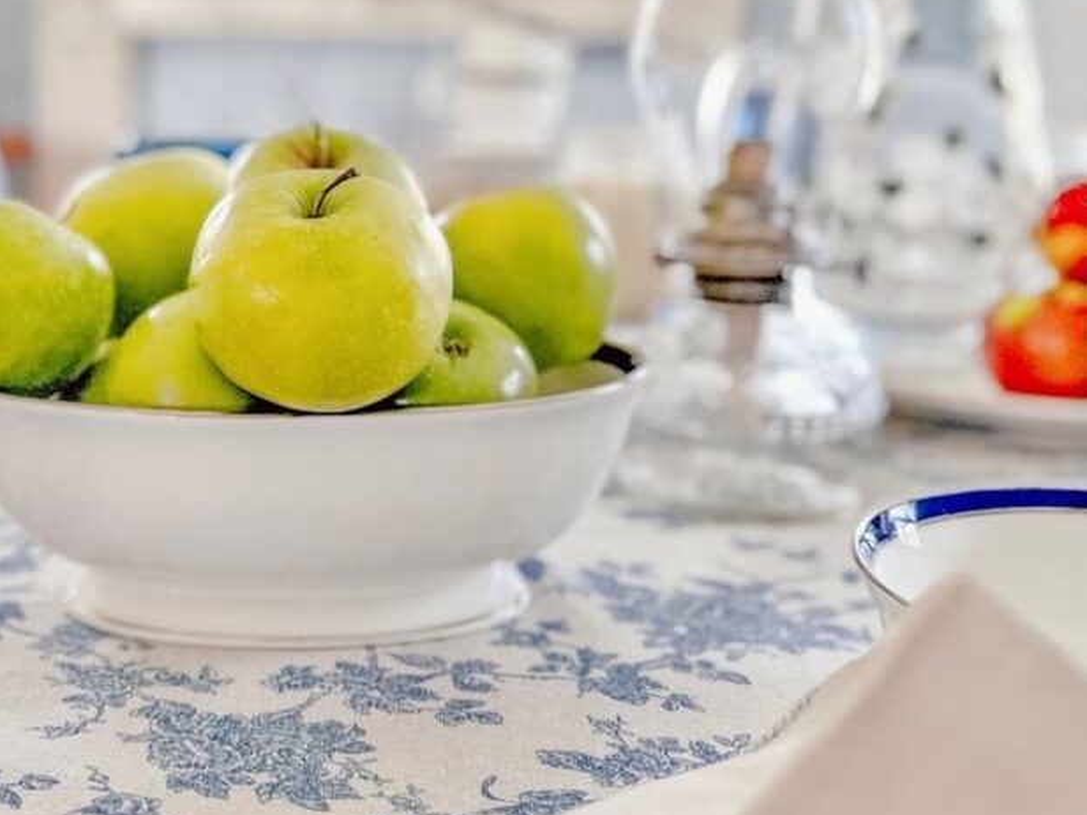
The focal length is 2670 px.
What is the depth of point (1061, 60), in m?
3.392
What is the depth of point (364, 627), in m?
0.880
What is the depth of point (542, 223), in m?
0.934
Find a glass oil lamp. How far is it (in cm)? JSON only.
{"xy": [756, 103], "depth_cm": 121.8}
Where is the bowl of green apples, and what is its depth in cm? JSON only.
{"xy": [283, 388], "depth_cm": 84.0}
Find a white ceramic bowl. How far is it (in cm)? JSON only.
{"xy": [299, 507], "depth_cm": 85.5}
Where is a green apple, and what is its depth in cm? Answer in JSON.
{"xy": [322, 288], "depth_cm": 82.9}
